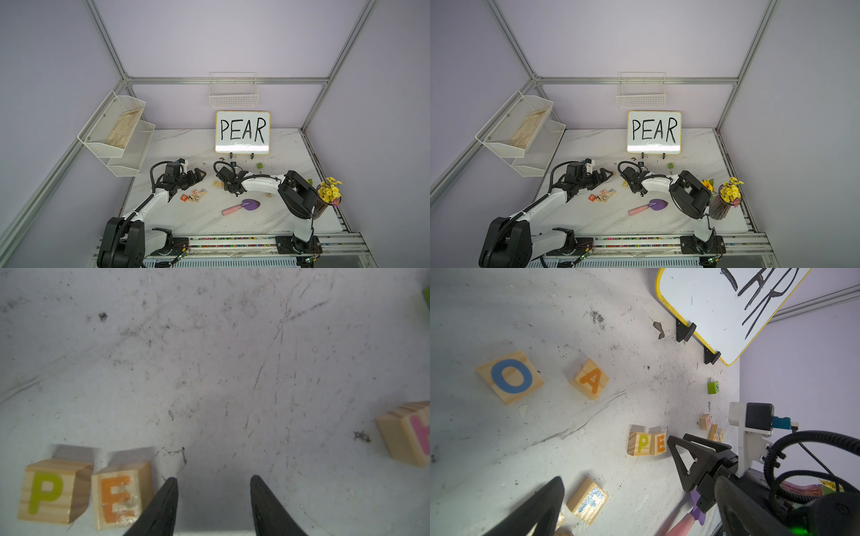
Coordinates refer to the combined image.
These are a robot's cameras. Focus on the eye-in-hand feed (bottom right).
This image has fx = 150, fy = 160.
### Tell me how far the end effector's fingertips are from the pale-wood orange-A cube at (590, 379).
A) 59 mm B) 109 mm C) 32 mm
B

